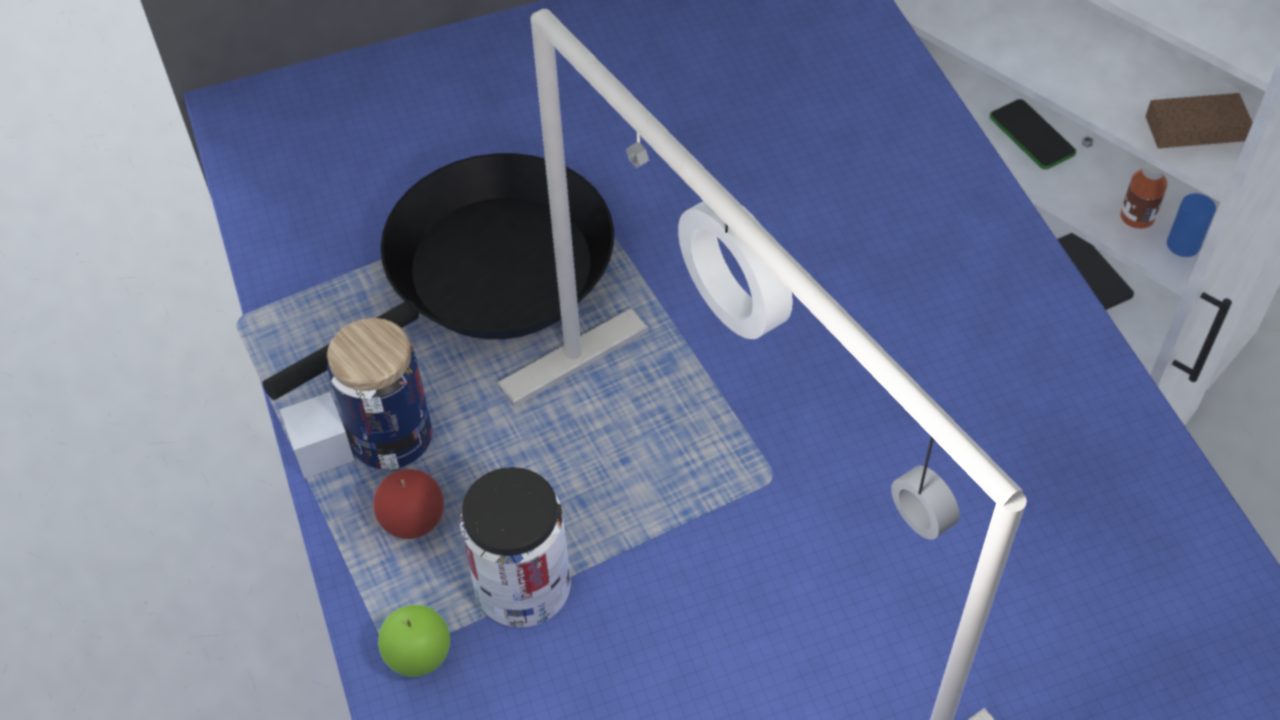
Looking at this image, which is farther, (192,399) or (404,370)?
(192,399)

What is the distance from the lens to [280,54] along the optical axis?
72.02 inches

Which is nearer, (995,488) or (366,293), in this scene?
(995,488)

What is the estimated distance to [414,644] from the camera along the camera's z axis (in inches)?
53.01

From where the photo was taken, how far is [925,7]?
2.417 m

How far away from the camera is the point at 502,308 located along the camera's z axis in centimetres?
162.1

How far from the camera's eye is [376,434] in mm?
1458

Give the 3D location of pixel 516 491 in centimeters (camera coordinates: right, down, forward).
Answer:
(-10.4, 11.0, 133.0)

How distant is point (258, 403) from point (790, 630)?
1.369 metres

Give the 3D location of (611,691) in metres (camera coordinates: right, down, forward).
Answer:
(-0.025, 0.288, 1.375)

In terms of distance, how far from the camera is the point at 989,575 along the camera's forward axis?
3.350ft

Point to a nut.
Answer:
(637, 154)

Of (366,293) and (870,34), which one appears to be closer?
(366,293)

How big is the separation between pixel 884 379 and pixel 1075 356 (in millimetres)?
629

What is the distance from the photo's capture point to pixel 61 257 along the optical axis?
2733 millimetres

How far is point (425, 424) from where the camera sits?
149.7 cm

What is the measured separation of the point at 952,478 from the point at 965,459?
0.533m

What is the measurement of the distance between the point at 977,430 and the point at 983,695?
27.5cm

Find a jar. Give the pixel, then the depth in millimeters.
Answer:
(379, 393), 1411 millimeters
